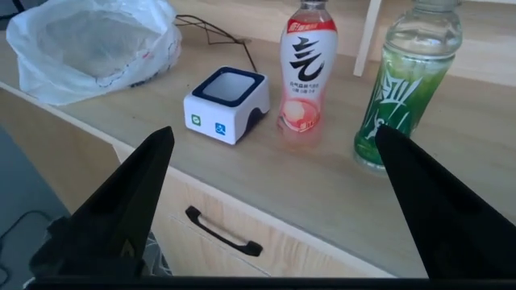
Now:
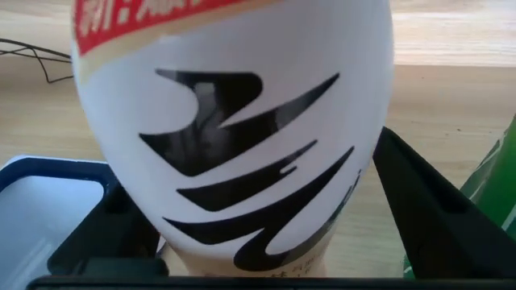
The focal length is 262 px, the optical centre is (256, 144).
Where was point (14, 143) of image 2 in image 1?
[201, 69]
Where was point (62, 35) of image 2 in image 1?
[222, 18]
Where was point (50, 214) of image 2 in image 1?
[237, 85]
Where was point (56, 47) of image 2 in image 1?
[216, 24]
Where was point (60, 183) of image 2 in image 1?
[240, 77]
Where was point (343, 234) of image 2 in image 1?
[341, 128]
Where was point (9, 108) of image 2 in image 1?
[195, 53]
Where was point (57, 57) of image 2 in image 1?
[215, 30]
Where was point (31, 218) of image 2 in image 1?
[231, 85]
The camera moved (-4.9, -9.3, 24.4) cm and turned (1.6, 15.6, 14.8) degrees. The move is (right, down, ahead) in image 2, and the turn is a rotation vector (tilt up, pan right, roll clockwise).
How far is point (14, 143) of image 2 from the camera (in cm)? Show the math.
Match in image 1: (201, 69)
Lens distortion: small
Without the rotation = (201, 69) rotated by (-1.6, -15.6, -14.8) degrees = (102, 97)
Disparity in x = 102 - 14 = 88 px
Pixels from centre = 102 - 256 = -154 px
Depth = (focal length * move right - pixels from centre * move ahead) / disparity = (262 * (-4.9) - (-154) * 24.4) / 88 = (-1283.8 - (-3757.6)) / 88 = 2473.8 / 88 = 28.1 cm
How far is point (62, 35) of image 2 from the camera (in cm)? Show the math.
Match in image 1: (222, 18)
Lens distortion: small
Without the rotation = (222, 18) rotated by (-1.6, -15.6, -14.8) degrees = (113, 39)
Disparity in x = 113 - 62 = 51 px
Pixels from centre = 113 - 256 = -143 px
Depth = (focal length * move right - pixels from centre * move ahead) / disparity = (262 * (-4.9) - (-143) * 24.4) / 51 = (-1283.8 - (-3489.2)) / 51 = 2205.4 / 51 = 43.2 cm
